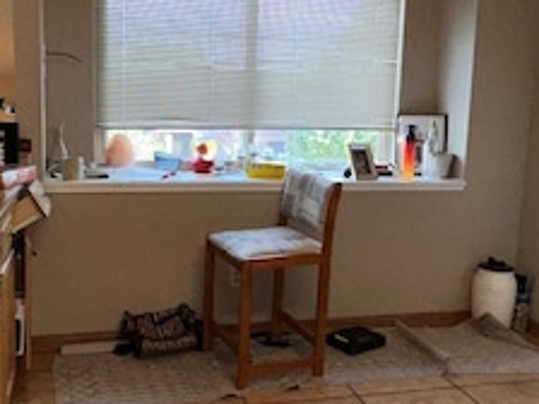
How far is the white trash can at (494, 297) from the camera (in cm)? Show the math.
Opposite edges: (505, 270), (505, 328)
True size ≈ 31.0 cm
Size in pixels = 328 − 270 = 58 px
Focal length ≈ 630 px
Depth = focal length × true size ÷ size in pixels = 630 × 31.0 ÷ 58 = 336.7 cm
